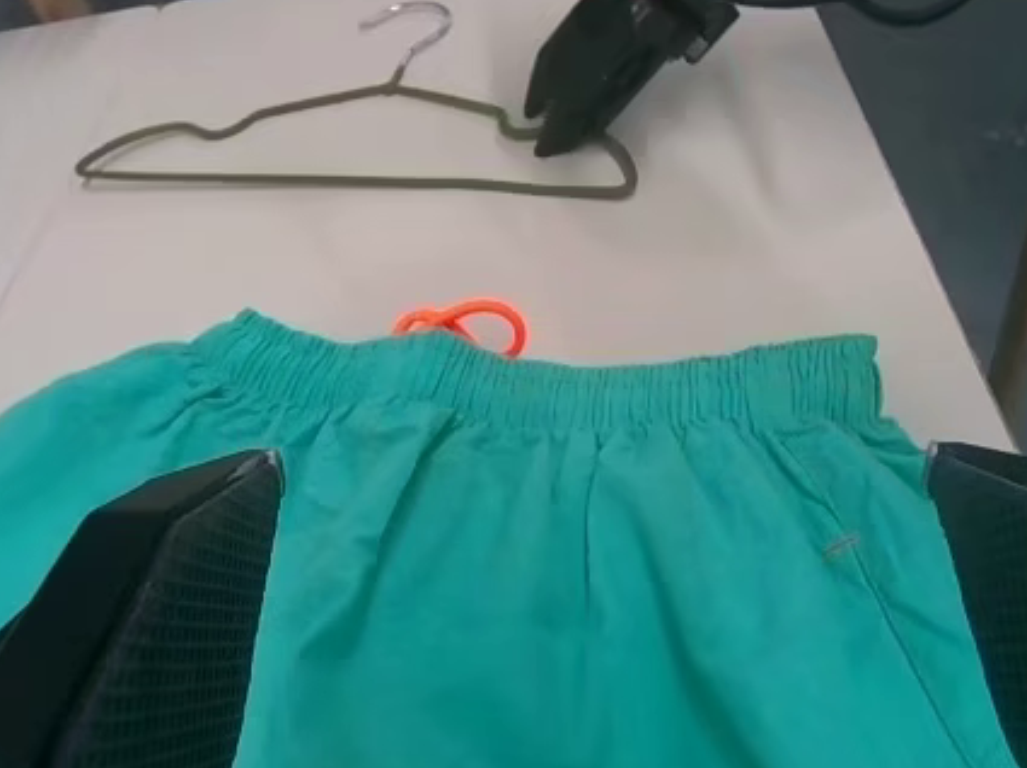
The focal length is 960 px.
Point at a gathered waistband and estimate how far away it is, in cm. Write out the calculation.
Position in the image: (798, 382)
Edges: (205, 362), (879, 389)
Size in the image = √((879 - 205)² + (389 - 362)²) = 675 px
Real size ≈ 21.5 cm
Distance from the camera = focal length · real size / size in the image = 960 · 21.5 / 675 = 30.6 cm
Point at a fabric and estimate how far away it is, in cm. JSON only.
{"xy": [619, 689], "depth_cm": 23.7}
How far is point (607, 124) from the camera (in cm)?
39.1
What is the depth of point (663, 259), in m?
0.35
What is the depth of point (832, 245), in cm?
34.3
